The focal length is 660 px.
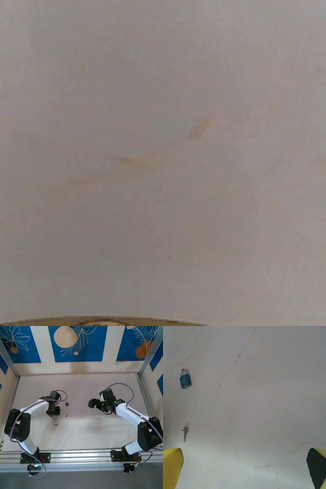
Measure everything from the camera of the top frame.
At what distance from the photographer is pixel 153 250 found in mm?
121

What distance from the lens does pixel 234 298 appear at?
4.88 inches

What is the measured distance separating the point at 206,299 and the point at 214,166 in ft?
0.083

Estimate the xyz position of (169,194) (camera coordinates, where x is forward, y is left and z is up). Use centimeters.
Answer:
(11.9, -0.1, -0.6)

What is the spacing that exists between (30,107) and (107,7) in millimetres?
22

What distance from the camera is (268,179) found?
0.120 metres

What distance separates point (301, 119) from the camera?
0.118 m

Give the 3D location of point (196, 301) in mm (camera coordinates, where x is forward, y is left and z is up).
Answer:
(124, -6, -26)

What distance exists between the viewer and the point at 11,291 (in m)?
0.120

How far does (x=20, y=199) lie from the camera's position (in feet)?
0.384

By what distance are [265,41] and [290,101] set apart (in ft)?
0.037

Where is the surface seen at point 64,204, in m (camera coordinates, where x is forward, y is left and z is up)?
(0.118, 0.018, -0.008)

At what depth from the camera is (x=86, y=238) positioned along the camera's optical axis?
11.9 centimetres

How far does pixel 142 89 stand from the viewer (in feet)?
0.376

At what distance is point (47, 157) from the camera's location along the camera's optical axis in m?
0.116
